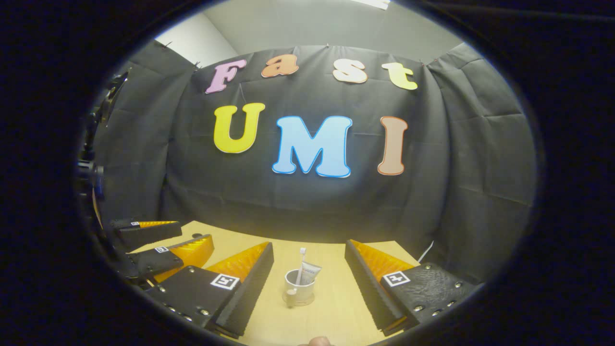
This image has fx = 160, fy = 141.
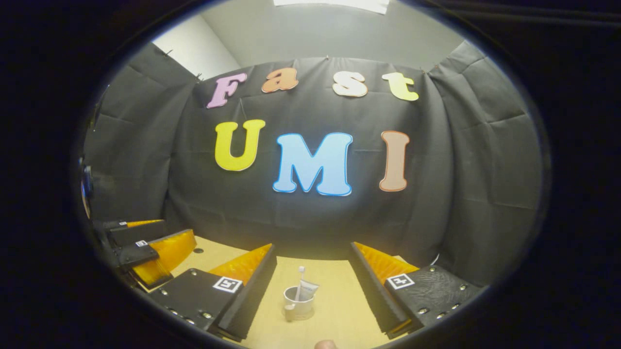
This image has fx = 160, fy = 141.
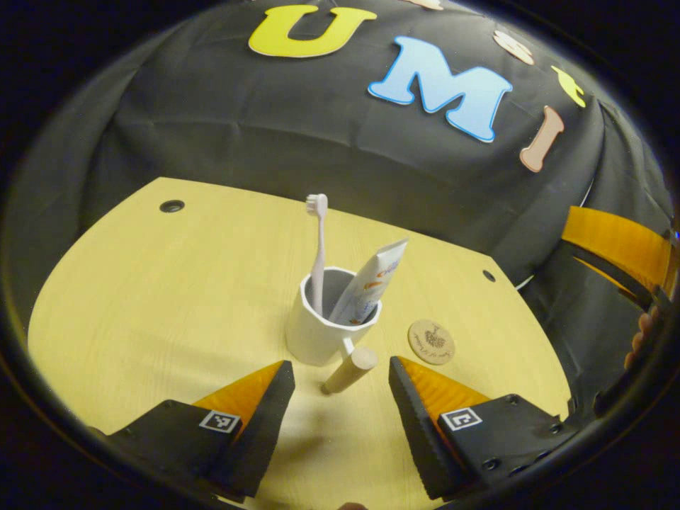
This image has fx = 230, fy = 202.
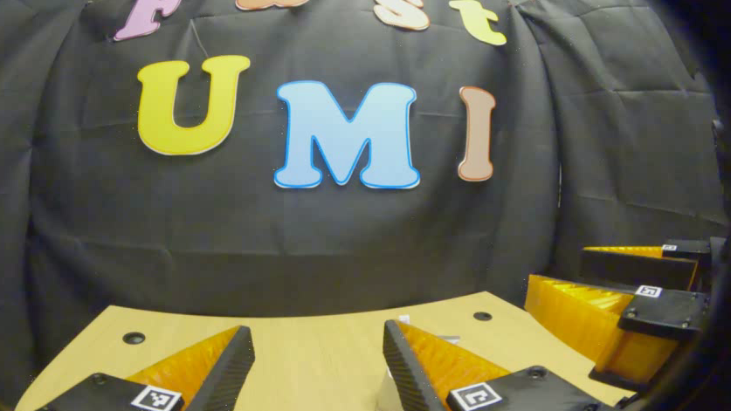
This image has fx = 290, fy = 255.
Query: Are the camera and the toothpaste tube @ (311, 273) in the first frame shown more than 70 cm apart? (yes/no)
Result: No.
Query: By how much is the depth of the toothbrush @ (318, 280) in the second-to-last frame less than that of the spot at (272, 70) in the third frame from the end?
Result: 63.0 cm.
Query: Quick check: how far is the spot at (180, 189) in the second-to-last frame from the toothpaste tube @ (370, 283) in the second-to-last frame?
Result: ~57.0 cm.
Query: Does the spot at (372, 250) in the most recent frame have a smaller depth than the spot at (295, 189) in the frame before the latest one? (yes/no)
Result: No.
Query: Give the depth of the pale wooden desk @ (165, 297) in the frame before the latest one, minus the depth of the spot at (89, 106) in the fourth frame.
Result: -17.8 cm.
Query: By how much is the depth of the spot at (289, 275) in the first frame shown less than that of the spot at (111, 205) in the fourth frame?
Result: 13.3 cm.
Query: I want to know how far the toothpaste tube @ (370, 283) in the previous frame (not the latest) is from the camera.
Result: ~17.7 cm.
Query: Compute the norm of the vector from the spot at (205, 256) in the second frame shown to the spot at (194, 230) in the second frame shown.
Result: ~38.0 cm.
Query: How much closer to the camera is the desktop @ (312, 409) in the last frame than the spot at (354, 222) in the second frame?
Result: 33.0 cm.
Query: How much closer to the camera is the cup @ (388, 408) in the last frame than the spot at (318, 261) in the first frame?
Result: 19.2 cm.
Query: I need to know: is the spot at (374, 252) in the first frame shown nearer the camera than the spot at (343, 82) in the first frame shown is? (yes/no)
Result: Yes.
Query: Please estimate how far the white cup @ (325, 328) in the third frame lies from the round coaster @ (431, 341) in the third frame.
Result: ~23.1 cm.
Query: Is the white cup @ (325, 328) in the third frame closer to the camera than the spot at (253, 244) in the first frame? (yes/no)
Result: Yes.
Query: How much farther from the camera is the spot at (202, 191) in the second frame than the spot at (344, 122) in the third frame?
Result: 33.6 cm.
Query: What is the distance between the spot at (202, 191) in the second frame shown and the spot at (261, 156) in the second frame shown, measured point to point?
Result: ~45.8 cm.
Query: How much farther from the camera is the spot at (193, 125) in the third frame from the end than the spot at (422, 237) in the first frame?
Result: 20.4 cm.
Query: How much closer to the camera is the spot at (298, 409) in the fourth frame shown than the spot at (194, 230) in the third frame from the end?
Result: 42.4 cm.
